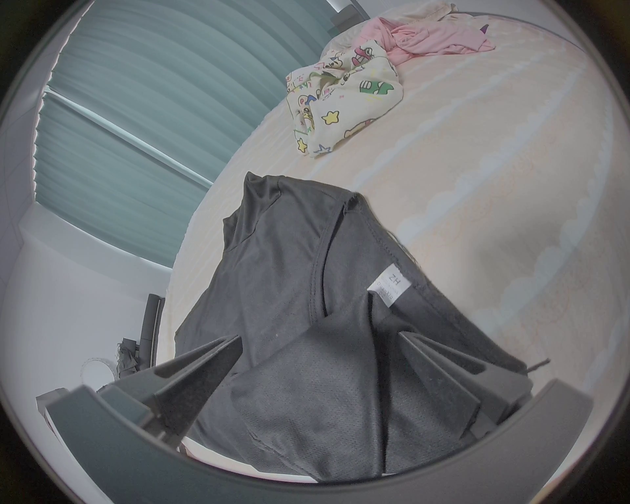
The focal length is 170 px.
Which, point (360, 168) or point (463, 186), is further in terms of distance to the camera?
point (360, 168)

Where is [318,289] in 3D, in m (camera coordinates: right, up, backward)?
(0.004, -0.032, -0.142)

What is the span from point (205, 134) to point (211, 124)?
95 mm

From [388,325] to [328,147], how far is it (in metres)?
0.209

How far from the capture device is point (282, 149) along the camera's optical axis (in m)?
0.348

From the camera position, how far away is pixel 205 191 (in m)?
1.459

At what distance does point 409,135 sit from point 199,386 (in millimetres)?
243

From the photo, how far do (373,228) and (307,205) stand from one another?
83mm

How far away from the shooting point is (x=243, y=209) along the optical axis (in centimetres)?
29.1

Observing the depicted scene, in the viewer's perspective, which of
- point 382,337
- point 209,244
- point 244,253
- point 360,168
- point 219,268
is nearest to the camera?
point 382,337

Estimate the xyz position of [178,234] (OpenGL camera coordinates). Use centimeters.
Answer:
(-165.7, 21.2, -172.7)

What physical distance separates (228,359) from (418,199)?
6.44 inches

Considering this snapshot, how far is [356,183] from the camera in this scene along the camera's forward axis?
6.35 inches

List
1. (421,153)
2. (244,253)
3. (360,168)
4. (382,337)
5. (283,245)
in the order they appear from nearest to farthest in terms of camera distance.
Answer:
1. (382,337)
2. (421,153)
3. (360,168)
4. (283,245)
5. (244,253)

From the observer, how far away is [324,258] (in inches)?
5.92

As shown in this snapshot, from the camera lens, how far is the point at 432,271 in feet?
0.309

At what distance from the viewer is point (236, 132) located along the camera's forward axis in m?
1.152

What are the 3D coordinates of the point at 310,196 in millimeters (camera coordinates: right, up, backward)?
(-4, 61, -185)

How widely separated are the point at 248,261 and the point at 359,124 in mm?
234

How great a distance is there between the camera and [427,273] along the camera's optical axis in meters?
0.096

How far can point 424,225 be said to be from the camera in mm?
106

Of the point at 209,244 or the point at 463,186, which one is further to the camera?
the point at 209,244
